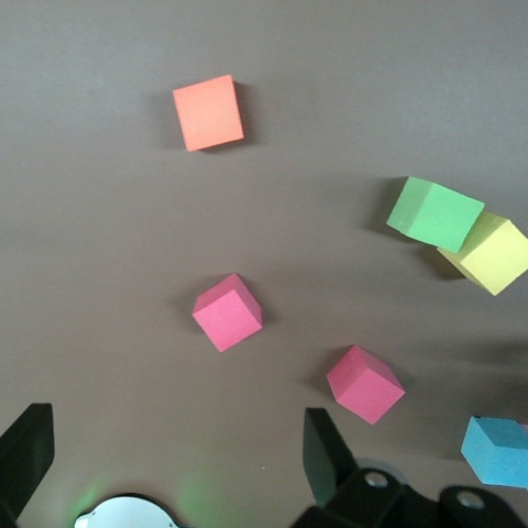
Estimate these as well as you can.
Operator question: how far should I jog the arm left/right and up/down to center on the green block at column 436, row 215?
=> Right by 252 millimetres / up by 94 millimetres.
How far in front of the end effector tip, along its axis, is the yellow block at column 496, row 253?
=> About 295 millimetres.
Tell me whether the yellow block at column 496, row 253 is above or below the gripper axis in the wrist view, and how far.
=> Up by 53 millimetres.
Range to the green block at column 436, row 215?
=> About 445 millimetres.
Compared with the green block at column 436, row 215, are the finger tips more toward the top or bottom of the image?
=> Bottom.
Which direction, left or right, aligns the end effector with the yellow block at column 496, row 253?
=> Right.
